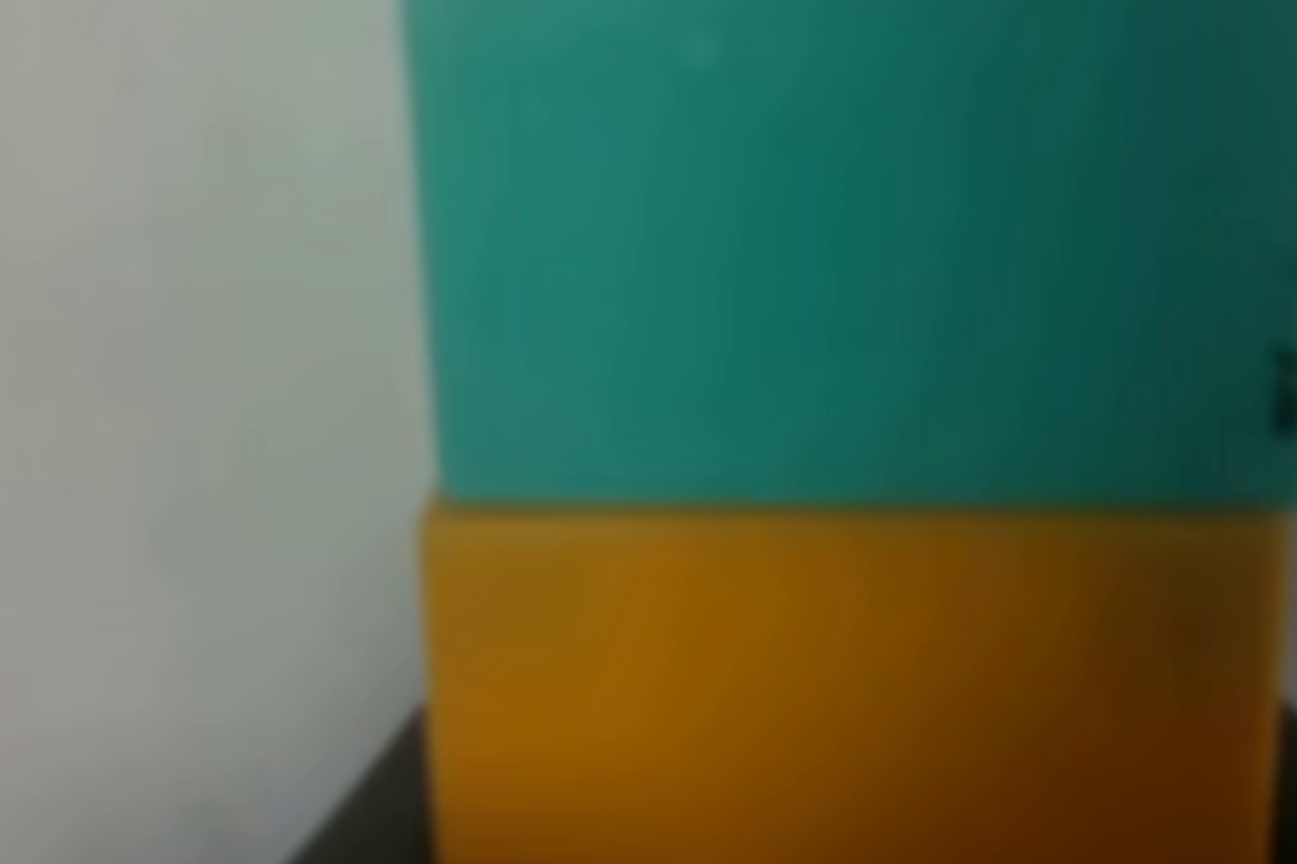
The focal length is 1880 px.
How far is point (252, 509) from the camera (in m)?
0.125
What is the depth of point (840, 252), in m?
0.090
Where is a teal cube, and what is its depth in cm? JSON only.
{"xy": [877, 57], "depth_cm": 8.7}
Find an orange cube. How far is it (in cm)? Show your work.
Pixel: (846, 769)
Edges: (431, 775), (1273, 775)
Span in the image = 1273 - 431 = 842 px
Actual span: about 4.4 cm
Distance from the camera = focal length * actual span / span in the image = 1880 * 4.4 / 842 = 9.8 cm
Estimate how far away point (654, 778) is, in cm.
9.8
